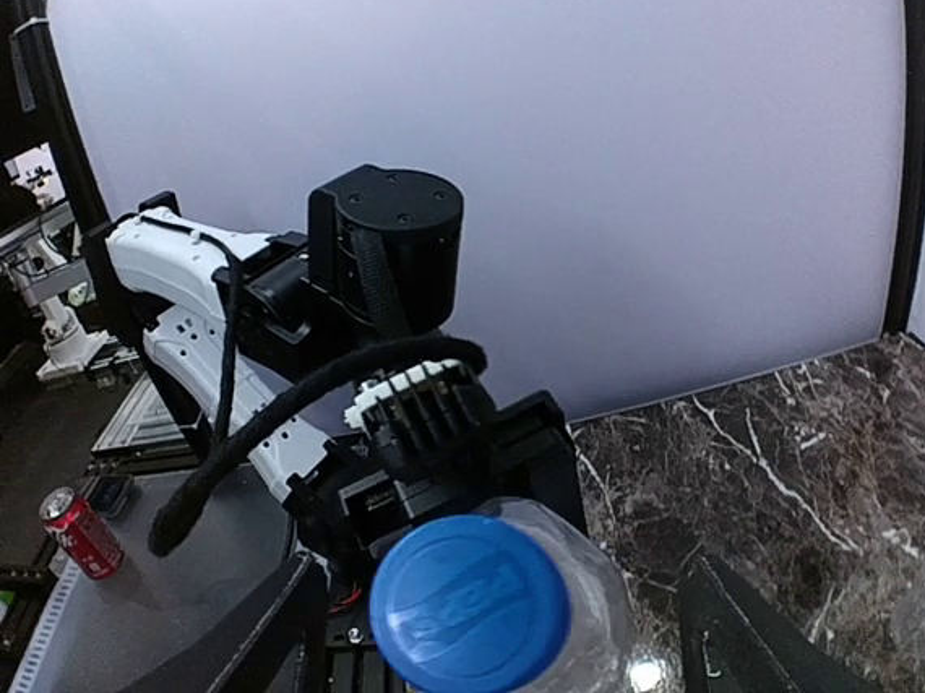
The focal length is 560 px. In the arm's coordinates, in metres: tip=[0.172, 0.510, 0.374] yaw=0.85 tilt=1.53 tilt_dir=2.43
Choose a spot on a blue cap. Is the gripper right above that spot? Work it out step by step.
Blue cap: pixel (471, 602)
Going straight down, the gripper lands at: (505, 587)
Offset right in the image: about -0.002 m
Offset up in the image: about -0.013 m
Image right, in the arm's axes = (cos(yaw), sin(yaw)) = (cos(0.85), sin(0.85)) = (0.660, 0.751)
Image up, in the arm's axes = (-sin(yaw), cos(yaw)) = (-0.751, 0.660)
Move = offset right * image right + offset up * image up = -0.002 * (0.660, 0.751) + (-0.013) * (-0.751, 0.660) = (0.008, -0.010) m
Goal = tip + move = (0.172, 0.510) + (0.008, -0.010) = (0.180, 0.500) m
Length of the move = sqrt(0.008^2 + (-0.010)^2) = 0.013 m
Lined up (within 0.02 m)? 0.013 < 0.02, so yes
